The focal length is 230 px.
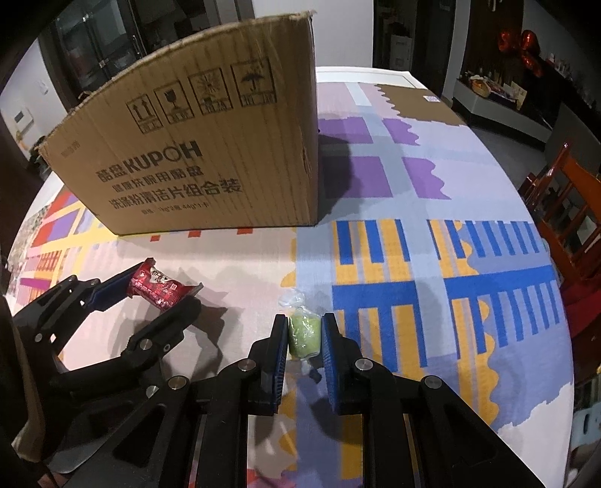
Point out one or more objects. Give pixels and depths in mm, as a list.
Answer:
- small green candy [303, 335]: 114 mm
- red candy bar [158, 289]: 124 mm
- tablecloth [413, 263]: 163 mm

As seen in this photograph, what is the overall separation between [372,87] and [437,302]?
397 mm

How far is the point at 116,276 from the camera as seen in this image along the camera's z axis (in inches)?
4.74

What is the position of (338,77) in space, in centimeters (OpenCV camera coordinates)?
(7.2, -37.5, 36.8)

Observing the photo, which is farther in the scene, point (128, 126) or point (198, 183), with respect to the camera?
point (198, 183)

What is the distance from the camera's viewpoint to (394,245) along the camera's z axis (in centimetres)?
17.2

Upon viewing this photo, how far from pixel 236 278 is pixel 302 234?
6.3 centimetres

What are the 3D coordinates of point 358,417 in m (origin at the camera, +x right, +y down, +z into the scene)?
(0.034, 0.100, 0.117)

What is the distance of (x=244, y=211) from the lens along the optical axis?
0.168 m

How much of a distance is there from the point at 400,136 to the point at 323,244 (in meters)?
0.187

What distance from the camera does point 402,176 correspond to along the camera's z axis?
20.7cm

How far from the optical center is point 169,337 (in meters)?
0.104

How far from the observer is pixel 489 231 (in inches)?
6.66

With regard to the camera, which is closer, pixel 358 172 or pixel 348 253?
pixel 348 253

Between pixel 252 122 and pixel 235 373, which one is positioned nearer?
pixel 235 373

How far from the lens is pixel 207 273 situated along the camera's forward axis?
0.176 m

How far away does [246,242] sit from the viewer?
0.609ft

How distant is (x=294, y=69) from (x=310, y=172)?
6.5 centimetres
